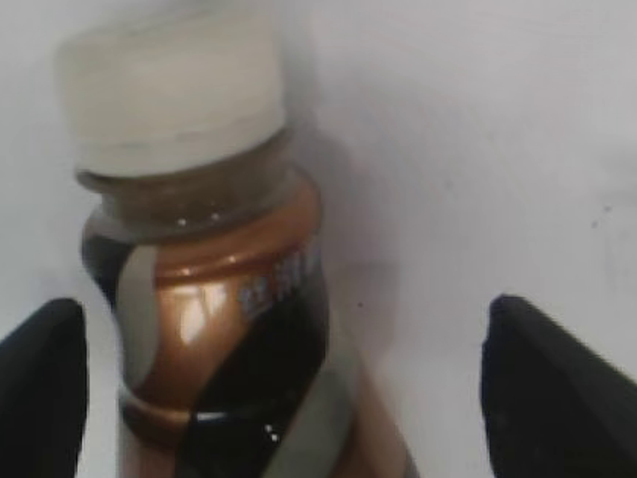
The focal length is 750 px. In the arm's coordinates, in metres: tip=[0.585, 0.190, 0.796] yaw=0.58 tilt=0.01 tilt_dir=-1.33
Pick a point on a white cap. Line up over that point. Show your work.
White cap: at (174, 98)
Going straight down, the gripper lands at: (287, 352)
Offset right in the image ≈ -0.015 m
Offset up in the image ≈ 0.046 m
Image right, in the arm's axes = (cos(yaw), sin(yaw)) = (cos(0.58), sin(0.58)) = (0.836, 0.548)
Image up, in the arm's axes = (-sin(yaw), cos(yaw)) = (-0.548, 0.836)
Move = offset right × image right + offset up × image up = -0.015 × (0.836, 0.548) + 0.046 × (-0.548, 0.836) = (-0.038, 0.030) m
New position = tip + move = (0.585, 0.190) + (-0.038, 0.030) = (0.547, 0.220) m
Distance to move = √((-0.038)² + 0.030²) = 0.048 m
Lined up already (within 0.02 m)? 0.048 ≥ 0.02, so no
